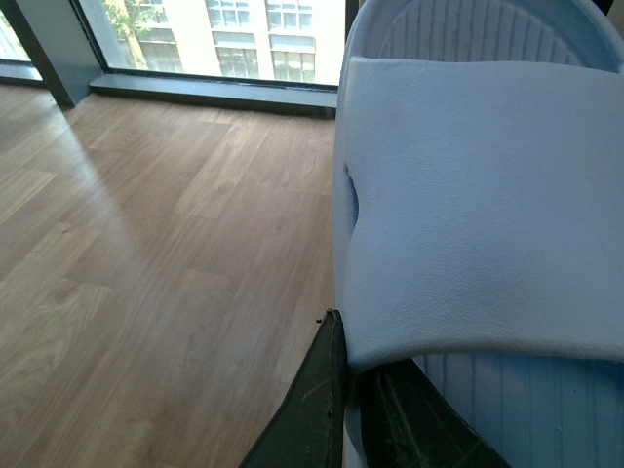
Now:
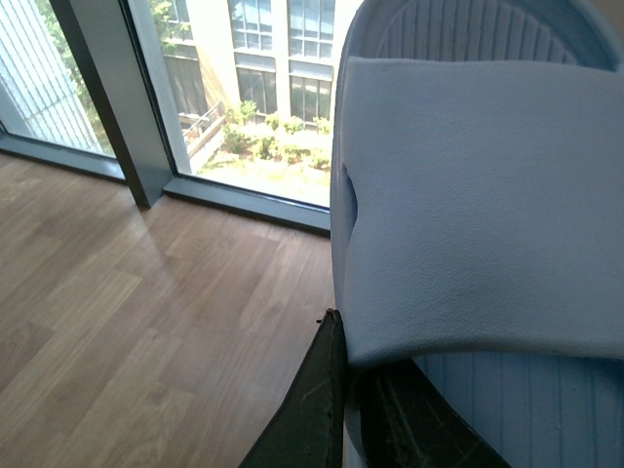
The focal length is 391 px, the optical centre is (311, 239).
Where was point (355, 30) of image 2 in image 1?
moved
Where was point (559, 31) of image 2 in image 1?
moved
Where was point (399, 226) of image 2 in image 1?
moved
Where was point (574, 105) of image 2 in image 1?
moved
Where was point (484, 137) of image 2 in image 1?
moved
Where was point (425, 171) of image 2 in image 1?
moved
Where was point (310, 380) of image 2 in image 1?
on the gripper
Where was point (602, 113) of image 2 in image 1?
moved
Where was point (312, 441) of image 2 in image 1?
on the gripper
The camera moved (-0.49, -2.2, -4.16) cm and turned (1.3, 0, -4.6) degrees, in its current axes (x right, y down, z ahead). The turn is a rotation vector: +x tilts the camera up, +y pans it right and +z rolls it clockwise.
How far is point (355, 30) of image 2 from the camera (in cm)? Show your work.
Same point in image 1: it moved, so can't triangulate
Estimated depth: about 13.0 cm
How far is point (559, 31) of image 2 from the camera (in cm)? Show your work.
Same point in image 1: it moved, so can't triangulate
Estimated depth: about 13.9 cm
